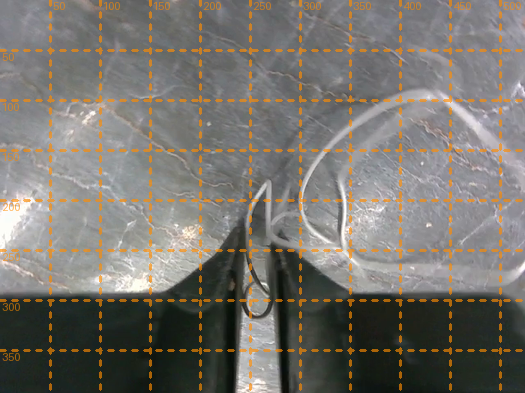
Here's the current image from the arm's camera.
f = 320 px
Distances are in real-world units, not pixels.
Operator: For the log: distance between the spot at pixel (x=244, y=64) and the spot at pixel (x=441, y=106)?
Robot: 8 cm
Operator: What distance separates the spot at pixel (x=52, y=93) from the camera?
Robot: 12 cm
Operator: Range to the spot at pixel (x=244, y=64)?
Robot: 12 cm
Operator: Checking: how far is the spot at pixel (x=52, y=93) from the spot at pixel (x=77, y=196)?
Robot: 4 cm
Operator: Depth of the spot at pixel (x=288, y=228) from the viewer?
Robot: 15 cm
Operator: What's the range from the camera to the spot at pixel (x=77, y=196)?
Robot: 14 cm
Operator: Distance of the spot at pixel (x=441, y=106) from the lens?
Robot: 13 cm
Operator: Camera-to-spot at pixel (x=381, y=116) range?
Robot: 13 cm
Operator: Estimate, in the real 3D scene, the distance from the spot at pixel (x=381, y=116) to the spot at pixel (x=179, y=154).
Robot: 9 cm
